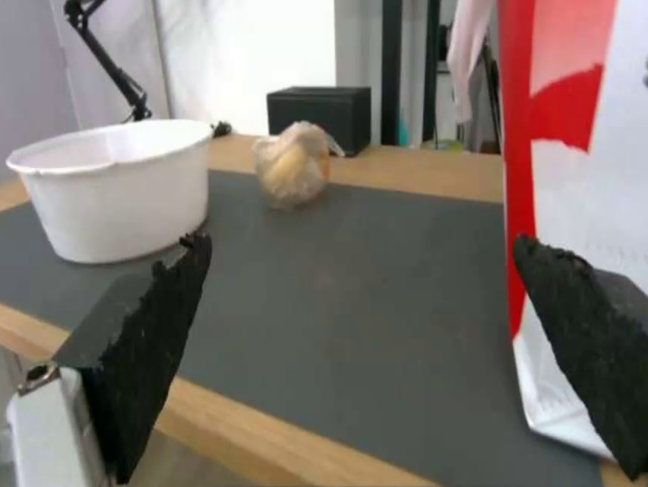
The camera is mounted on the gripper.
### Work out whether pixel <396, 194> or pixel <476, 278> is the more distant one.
pixel <396, 194>

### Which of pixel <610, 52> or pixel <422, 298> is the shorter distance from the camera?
pixel <610, 52>

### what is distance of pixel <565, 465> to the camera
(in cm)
approx. 22.2 centimetres

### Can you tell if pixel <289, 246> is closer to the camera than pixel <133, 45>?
yep

